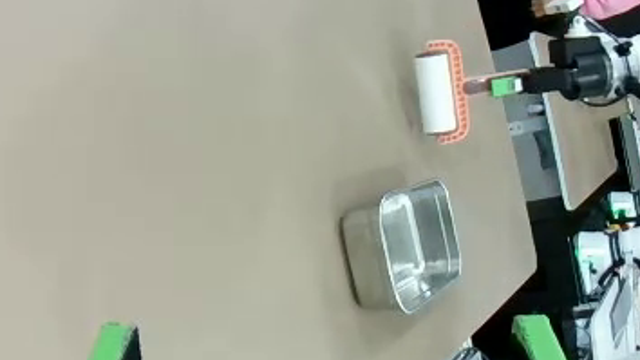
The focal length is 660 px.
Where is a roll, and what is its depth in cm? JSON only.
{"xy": [432, 67], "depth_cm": 83.3}
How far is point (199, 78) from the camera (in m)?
0.555
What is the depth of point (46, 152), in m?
0.415
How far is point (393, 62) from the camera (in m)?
0.872
